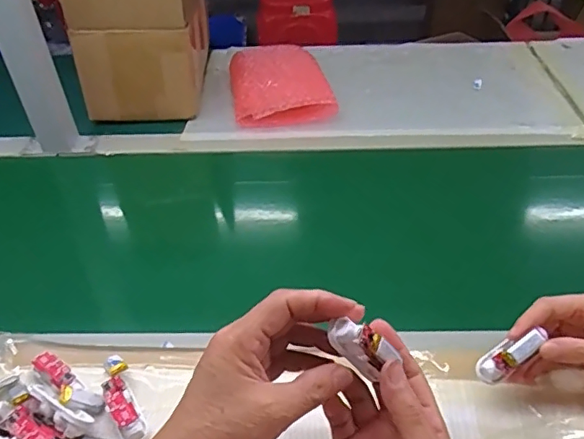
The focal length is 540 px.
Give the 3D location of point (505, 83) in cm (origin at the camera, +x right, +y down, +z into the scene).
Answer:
(32.9, -21.0, 82.9)

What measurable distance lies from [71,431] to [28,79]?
0.485 meters

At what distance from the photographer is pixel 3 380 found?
1.449 ft

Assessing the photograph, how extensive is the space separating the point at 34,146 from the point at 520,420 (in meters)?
0.671

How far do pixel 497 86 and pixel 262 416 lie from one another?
27.57 inches

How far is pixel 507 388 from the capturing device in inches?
16.89

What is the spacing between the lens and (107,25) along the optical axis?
68.4 cm

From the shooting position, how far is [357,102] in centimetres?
78.8

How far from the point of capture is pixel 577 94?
0.801 m

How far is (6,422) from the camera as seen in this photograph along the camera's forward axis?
407 millimetres

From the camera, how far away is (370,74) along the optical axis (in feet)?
2.760

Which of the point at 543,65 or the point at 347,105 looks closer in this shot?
the point at 347,105

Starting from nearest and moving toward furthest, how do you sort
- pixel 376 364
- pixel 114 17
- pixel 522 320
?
pixel 376 364, pixel 522 320, pixel 114 17

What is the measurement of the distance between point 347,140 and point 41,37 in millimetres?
414

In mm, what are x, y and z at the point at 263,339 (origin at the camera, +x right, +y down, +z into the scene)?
(-17, 71, 316)

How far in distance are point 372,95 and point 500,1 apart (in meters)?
2.043

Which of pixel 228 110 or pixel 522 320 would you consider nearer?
pixel 522 320

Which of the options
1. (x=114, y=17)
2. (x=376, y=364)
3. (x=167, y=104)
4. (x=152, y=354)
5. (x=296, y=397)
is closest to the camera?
(x=296, y=397)

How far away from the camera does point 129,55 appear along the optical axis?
0.710m

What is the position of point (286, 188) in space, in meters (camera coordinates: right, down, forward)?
(-0.008, -0.047, 0.827)

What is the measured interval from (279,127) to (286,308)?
0.466 meters

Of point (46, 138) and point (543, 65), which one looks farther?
point (543, 65)

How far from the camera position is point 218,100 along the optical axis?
840mm
